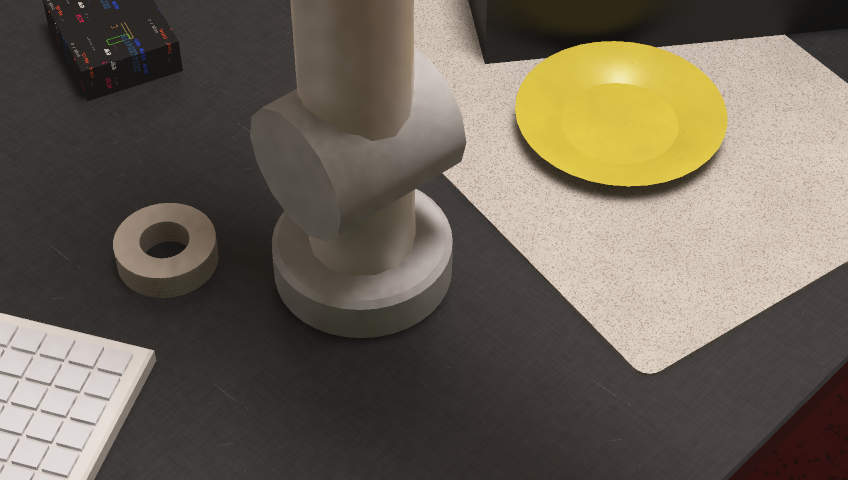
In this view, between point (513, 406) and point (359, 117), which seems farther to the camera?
point (513, 406)

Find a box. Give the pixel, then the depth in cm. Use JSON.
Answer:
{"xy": [113, 43], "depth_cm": 115.9}

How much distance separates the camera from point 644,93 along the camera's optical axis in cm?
115.7

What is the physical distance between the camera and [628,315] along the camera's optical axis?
3.361 feet

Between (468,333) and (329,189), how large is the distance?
0.516 ft

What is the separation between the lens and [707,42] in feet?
3.94

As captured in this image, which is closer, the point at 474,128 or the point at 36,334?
the point at 36,334

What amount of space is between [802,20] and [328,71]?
1.510 feet

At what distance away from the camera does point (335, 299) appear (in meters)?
0.99

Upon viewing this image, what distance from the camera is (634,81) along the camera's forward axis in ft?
3.82

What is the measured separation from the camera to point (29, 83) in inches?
46.24

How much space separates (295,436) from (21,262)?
0.23 metres

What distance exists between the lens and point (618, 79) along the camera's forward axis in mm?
1165

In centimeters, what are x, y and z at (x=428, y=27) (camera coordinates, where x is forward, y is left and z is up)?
(121.2, -0.3, 15.8)

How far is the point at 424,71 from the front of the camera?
3.097ft

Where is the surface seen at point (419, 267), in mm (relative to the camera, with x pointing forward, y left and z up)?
(1009, 3, -17)

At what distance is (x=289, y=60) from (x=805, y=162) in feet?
1.23

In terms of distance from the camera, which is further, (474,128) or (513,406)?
(474,128)
